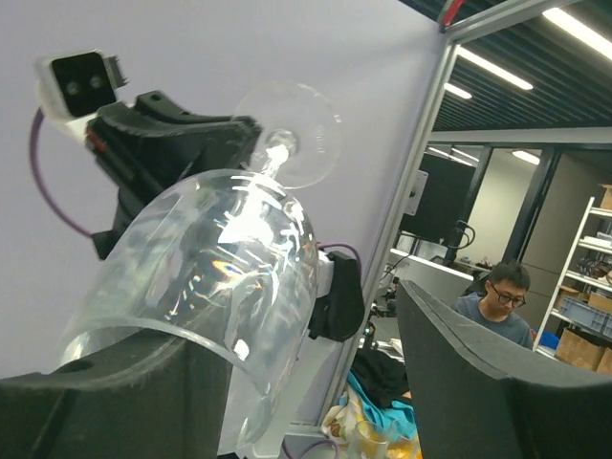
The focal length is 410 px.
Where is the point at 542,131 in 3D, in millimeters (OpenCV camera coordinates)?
(2604, -1079, 4377)

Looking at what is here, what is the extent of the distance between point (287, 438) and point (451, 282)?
23.33 inches

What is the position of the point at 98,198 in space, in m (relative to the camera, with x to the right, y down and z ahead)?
(-0.371, -0.055, 0.750)

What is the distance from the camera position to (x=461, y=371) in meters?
0.078

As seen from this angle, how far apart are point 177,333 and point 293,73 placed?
30.16 inches

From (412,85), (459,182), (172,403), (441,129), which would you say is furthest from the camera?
(441,129)

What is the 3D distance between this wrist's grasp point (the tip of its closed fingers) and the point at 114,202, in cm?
70.6

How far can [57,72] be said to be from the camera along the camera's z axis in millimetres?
288

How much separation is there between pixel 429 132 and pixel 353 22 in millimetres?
271

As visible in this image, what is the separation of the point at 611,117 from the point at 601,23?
1720 millimetres

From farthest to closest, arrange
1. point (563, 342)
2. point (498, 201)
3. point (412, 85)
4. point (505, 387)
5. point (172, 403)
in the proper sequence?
point (498, 201)
point (563, 342)
point (412, 85)
point (172, 403)
point (505, 387)

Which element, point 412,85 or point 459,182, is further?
point 459,182

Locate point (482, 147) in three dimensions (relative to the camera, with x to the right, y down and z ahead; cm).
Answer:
(213.7, -98.9, 487.0)

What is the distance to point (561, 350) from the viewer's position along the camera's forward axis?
363.4 centimetres

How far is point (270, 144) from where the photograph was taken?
0.292 m

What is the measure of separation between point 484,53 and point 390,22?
3.137 m

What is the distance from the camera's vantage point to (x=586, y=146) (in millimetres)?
4073

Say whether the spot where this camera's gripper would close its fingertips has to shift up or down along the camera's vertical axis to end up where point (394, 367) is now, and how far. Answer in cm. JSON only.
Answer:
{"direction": "down", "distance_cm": 32.1}

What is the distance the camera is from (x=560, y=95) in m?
3.728

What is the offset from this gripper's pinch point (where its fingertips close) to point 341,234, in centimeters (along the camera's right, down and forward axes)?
(7.2, -0.9, 72.9)

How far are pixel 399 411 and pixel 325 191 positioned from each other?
20.27 inches

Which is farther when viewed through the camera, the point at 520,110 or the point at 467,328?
the point at 520,110

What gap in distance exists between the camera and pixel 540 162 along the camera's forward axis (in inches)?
168.50

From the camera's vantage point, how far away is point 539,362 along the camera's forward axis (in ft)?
0.240

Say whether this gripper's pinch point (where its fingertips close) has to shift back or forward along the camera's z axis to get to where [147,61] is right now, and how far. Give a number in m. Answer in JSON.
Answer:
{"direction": "forward", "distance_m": 0.575}

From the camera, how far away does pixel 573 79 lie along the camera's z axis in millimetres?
3364

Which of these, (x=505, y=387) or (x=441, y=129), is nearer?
(x=505, y=387)
